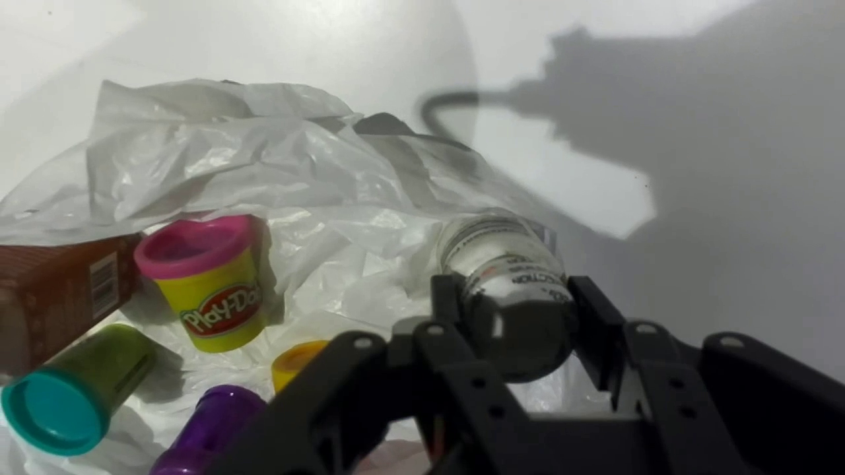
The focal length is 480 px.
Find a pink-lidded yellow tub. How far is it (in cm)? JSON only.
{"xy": [211, 284], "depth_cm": 21.4}
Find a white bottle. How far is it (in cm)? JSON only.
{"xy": [508, 264], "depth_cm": 15.9}
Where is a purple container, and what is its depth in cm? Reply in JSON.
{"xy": [211, 429], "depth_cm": 26.3}
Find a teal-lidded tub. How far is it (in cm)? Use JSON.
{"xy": [76, 396], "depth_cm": 23.2}
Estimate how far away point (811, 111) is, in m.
0.20
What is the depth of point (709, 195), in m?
0.22
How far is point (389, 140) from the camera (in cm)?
19.8
